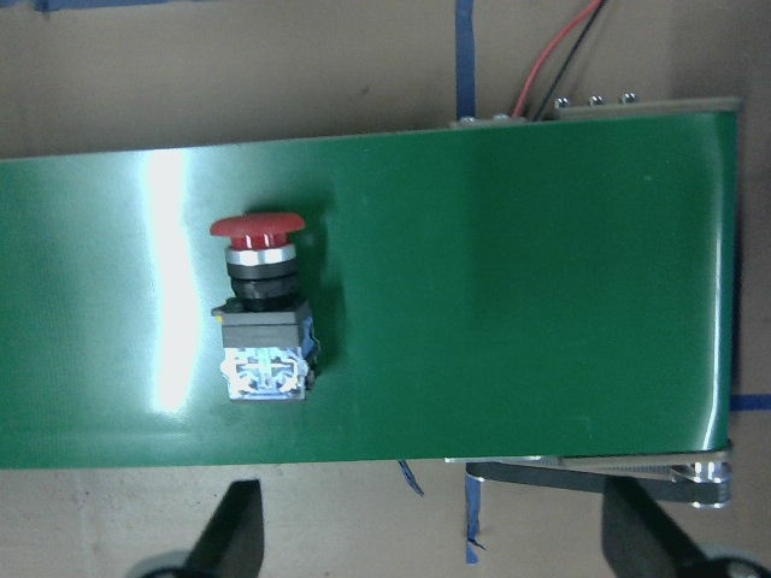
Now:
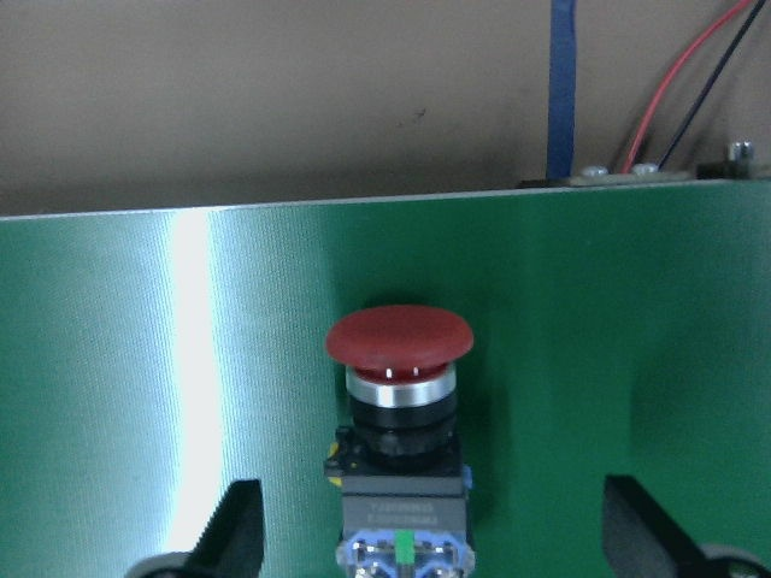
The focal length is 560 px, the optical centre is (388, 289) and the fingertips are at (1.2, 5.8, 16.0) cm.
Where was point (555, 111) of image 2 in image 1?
[461, 86]
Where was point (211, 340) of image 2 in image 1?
[173, 235]
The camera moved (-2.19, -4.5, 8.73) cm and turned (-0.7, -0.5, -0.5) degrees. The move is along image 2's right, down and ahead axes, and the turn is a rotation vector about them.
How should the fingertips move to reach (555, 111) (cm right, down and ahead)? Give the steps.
Same point in image 1: (461, 86)
Lens distortion: small
Without the rotation = (461, 86) rotated by (0.7, 0.5, 0.5) degrees = (468, 79)
Parallax in x = 468 − 555 = -87 px
Pixels from centre = 468 − 388 = 80 px
Depth = (focal length × move right − pixels from centre × move ahead) ÷ parallax = (560 × (-2.19) − 80 × 8.73) ÷ (-87) = (-1226.4 − 698.4) ÷ (-87) = -1924.8 ÷ (-87) = 22.1 cm
Right of the camera = (x − centre x) × depth ÷ focal length = (555 − 388) × 22.1 ÷ 560 = 6.6 cm
Down from the camera = (y − centre y) × depth ÷ focal length = (111 − 289) × 22.1 ÷ 560 = -7.0 cm
Offset = (right, down, depth) − fingertips = (6.6, -7.0, 22.1) − (1.2, 5.8, 16.0) = (5.4, -12.8, 6.1) cm
Between the fingers? no
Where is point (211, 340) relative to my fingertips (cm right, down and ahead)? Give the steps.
Same point in image 1: (173, 235)
Lens distortion: small
Without the rotation = (173, 235) rotated by (0.7, 0.5, 0.5) degrees = (179, 226)
Parallax in y = 226 − 340 = -114 px
Pixels from centre = 226 − 289 = -63 px
Depth = (focal length × move down − pixels from centre × move ahead) ÷ parallax = (560 × (-4.5) − (-63) × 8.73) ÷ (-114) = (-2520 − (-549.99)) ÷ (-114) = -1970.01 ÷ (-114) = 17.3 cm
Right of the camera = (x − centre x) × depth ÷ focal length = (211 − 388) × 17.3 ÷ 560 = -5.5 cm
Down from the camera = (y − centre y) × depth ÷ focal length = (340 − 289) × 17.3 ÷ 560 = 1.6 cm
Offset = (right, down, depth) − fingertips = (-5.5, 1.6, 17.3) − (1.2, 5.8, 16.0) = (-6.7, -4.2, 1.3) cm
Between the fingers? no
